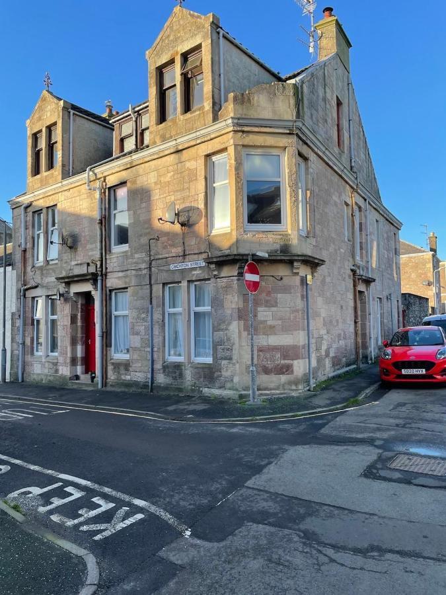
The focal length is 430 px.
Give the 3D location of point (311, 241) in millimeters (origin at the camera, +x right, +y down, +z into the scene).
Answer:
(2547, -1606, 12250)

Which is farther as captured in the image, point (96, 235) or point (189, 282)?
point (96, 235)

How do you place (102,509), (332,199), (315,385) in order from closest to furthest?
(102,509), (315,385), (332,199)

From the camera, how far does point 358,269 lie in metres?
16.4

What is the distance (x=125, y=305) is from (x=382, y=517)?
36.7 feet

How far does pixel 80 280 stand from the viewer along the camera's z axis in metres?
15.0

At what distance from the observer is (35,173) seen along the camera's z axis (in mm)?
17766

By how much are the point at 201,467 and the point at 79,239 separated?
11578mm

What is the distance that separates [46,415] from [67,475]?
492cm

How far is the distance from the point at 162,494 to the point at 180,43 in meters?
12.5

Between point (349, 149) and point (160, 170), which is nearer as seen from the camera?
point (160, 170)

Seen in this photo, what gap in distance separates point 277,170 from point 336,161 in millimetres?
4038

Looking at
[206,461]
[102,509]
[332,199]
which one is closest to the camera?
[102,509]

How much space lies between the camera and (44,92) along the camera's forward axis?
17.3m

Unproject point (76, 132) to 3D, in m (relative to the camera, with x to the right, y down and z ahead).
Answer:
(-5.82, -6.58, 16.98)

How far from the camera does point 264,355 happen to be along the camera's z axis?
35.3 feet

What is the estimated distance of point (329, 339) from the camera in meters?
13.3

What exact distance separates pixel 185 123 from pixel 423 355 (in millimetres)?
9209

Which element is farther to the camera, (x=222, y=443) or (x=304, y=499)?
(x=222, y=443)

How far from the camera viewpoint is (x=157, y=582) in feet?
10.8

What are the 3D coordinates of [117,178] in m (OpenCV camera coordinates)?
(-3.50, -3.95, 14.17)

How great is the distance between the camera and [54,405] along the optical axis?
11.7m

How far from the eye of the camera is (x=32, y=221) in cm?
1764
